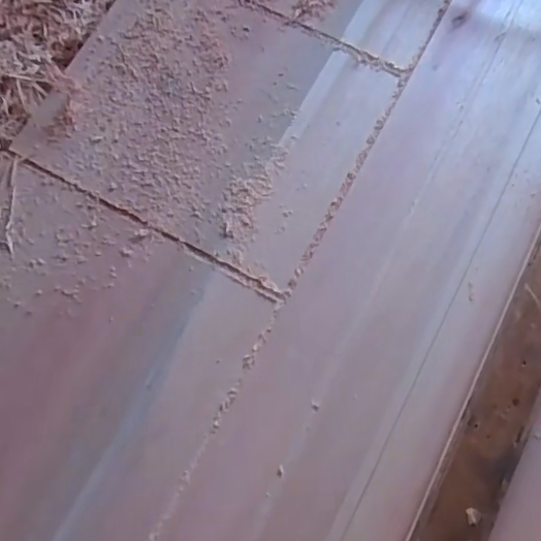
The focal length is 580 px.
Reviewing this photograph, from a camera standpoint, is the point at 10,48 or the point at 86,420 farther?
the point at 10,48

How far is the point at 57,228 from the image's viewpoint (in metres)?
0.551

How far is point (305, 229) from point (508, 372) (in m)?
0.210

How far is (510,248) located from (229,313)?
0.841 feet

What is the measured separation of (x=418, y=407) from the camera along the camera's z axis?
19.31 inches

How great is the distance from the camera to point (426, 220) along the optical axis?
1.697ft

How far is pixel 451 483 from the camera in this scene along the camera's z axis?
0.455 metres

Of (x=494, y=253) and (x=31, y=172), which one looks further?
(x=31, y=172)

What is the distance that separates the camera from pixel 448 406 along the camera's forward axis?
0.486 metres

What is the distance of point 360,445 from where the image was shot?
0.494 metres

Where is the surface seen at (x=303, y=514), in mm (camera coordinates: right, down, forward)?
(30, 192, 491)

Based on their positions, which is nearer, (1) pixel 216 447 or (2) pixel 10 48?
(1) pixel 216 447

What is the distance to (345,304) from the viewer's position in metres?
0.511

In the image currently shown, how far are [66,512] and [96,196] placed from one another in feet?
0.859

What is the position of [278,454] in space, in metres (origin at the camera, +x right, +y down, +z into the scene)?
(0.010, 0.148, 0.501)

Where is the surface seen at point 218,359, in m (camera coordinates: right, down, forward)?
(-0.041, 0.073, 0.516)

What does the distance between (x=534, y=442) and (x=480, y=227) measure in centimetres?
18.5

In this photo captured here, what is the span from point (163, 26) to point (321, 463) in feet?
1.430

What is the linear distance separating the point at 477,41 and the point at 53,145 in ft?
1.395

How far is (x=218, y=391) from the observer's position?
51.2 centimetres

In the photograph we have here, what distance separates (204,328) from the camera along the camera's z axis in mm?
520
